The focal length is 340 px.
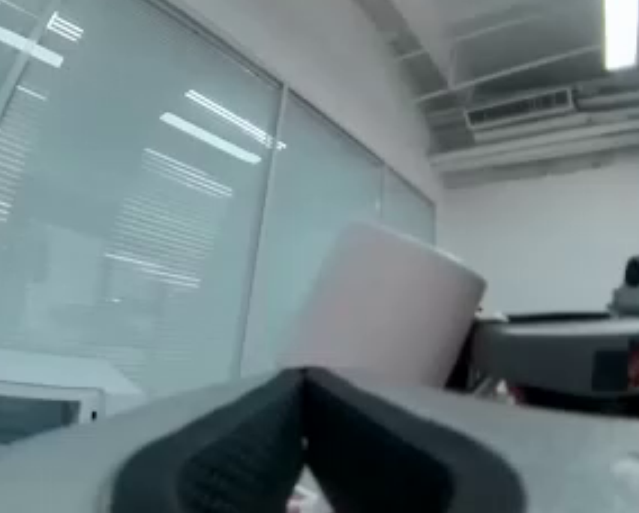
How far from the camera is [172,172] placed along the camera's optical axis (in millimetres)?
1303

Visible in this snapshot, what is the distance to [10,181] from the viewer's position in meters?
0.803

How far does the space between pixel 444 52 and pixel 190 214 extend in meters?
2.744

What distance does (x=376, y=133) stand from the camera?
2.663 m

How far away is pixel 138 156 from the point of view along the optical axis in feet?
3.872

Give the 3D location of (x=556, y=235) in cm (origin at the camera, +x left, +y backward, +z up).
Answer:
(-242.0, -315.4, 15.1)

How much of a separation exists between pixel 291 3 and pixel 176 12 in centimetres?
94.2

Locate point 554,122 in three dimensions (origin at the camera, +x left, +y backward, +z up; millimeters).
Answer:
(-2157, -2635, 1128)

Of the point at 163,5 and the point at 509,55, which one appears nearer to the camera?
the point at 163,5

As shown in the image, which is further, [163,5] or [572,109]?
[572,109]

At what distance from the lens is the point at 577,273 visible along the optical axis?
9.849ft

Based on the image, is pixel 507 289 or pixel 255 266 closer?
pixel 255 266

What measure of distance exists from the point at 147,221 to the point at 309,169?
42.49 inches

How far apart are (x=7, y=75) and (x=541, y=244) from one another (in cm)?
415.6

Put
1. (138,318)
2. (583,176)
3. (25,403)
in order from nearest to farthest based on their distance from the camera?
1. (25,403)
2. (138,318)
3. (583,176)

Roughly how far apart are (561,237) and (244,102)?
3290 mm

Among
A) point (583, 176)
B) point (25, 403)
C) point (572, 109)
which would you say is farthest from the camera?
point (583, 176)

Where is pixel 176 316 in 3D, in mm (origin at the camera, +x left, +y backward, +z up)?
(580, -1326, -258)

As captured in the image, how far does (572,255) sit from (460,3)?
101.76 inches

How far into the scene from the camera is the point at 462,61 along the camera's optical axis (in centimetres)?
290.4

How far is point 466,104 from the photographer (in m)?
3.355

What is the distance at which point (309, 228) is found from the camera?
201.0 centimetres

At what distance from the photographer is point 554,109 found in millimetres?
2502
